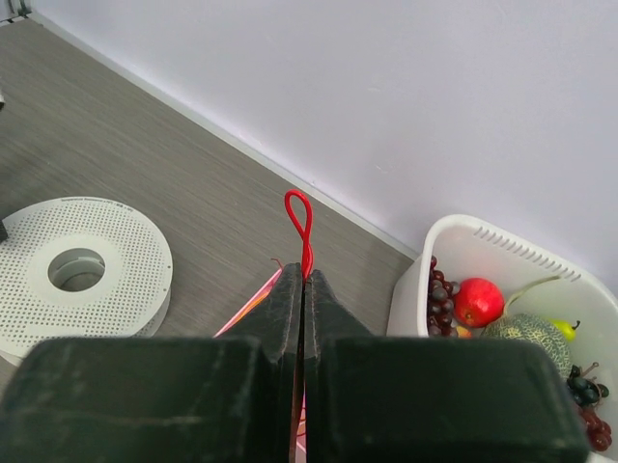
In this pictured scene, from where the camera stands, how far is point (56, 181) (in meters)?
0.530

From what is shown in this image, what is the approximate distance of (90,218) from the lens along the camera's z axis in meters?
0.447

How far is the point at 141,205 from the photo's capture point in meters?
0.554

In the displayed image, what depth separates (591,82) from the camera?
0.428 m

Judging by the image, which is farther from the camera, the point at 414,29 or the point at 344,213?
the point at 344,213

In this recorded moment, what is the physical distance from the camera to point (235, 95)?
0.655 m

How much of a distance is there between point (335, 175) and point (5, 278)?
48.6 centimetres

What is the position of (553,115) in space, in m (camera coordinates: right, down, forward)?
(0.303, -0.145, 0.466)

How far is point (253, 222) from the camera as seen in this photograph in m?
0.607

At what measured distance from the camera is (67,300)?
0.390m

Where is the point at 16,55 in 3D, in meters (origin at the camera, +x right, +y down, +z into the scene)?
(-0.495, -0.296, 0.632)

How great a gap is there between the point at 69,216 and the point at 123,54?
1.365 feet

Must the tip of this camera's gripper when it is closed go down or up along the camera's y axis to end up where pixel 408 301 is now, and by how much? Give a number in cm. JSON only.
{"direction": "down", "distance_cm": 7.5}

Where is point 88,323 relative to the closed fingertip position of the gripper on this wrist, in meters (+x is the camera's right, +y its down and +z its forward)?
(-0.225, 0.077, 0.235)

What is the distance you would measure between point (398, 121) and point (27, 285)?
0.506 metres

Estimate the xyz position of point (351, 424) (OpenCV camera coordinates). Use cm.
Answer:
(0.3, 1.6, 3.1)

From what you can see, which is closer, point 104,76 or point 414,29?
point 414,29

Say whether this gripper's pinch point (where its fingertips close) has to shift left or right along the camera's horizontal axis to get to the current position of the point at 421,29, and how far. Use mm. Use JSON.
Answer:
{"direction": "right", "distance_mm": 141}

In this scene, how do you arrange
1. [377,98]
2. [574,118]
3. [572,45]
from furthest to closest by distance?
[377,98]
[574,118]
[572,45]

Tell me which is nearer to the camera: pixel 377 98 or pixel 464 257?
pixel 377 98

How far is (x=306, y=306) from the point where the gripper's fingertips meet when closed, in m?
0.047

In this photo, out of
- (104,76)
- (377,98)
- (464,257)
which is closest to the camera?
(377,98)

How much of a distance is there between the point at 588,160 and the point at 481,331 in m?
0.283

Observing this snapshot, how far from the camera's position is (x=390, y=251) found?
26.53 inches

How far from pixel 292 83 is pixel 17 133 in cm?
41.4

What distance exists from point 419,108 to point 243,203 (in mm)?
306

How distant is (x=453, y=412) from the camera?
3.1cm
